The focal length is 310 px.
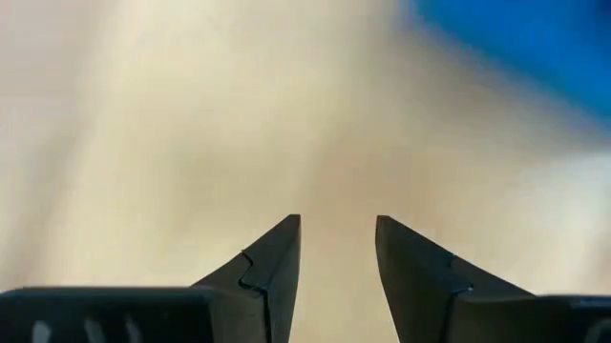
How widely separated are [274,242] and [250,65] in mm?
80

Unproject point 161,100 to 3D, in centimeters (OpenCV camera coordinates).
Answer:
(-6.1, -3.1, 12.7)

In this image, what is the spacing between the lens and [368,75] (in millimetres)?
132

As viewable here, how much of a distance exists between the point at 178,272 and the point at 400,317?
100mm

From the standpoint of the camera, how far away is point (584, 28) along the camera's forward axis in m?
0.134

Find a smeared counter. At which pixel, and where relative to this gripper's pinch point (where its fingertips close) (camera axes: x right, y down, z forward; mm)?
(192,125), offset (-59, -40, 20)

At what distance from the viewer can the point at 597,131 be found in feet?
0.468

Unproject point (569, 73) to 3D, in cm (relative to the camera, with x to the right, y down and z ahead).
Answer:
(11.7, -4.5, 13.7)

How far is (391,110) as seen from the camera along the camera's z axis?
13.4cm

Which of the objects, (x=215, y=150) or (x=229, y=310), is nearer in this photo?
(x=229, y=310)

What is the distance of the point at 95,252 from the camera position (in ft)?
0.440

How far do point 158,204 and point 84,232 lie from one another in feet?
0.113

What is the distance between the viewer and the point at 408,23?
0.130 metres

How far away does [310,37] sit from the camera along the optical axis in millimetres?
128

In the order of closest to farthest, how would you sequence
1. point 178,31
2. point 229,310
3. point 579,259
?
point 229,310 < point 178,31 < point 579,259

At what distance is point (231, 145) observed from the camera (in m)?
0.132

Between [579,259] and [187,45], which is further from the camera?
[579,259]

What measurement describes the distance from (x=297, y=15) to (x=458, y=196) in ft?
0.351
